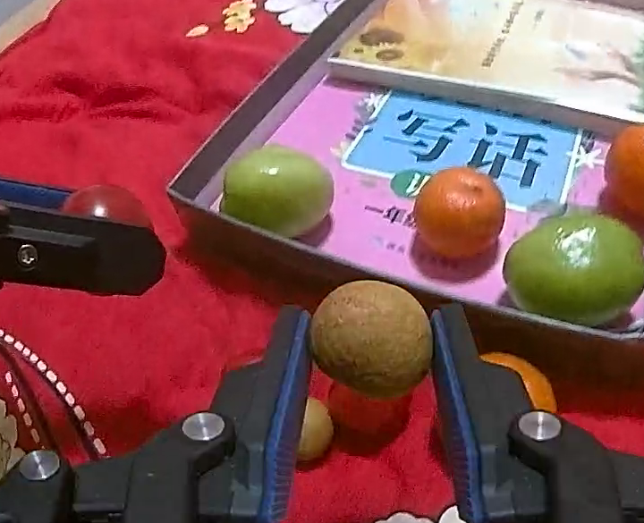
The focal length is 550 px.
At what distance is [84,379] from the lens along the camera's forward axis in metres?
0.23

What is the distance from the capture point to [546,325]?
173 millimetres

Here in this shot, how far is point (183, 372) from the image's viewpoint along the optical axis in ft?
0.75

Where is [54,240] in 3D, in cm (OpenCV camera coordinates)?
(-6.2, -0.3, 11.7)

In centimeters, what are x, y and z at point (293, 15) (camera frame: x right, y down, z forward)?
(-2.4, -18.3, 38.3)

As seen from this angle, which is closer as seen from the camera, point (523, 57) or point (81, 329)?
point (81, 329)

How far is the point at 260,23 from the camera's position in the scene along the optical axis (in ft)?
1.25

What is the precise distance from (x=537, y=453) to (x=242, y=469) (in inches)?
1.74

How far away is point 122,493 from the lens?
76 millimetres

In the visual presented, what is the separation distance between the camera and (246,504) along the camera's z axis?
7.4 centimetres

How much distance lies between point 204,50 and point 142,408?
259 mm

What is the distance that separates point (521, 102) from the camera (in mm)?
275

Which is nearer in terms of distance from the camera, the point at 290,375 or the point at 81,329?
the point at 290,375

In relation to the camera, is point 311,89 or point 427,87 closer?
point 427,87

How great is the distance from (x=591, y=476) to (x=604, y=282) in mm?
124

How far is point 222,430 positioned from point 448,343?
48 millimetres

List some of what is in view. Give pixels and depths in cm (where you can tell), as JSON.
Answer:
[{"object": "tray", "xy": [433, 287]}, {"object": "brown round fruit", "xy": [370, 338], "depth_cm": 11.2}, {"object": "small brown fruit", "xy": [314, 427]}]

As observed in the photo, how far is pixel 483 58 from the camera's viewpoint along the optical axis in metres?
0.30
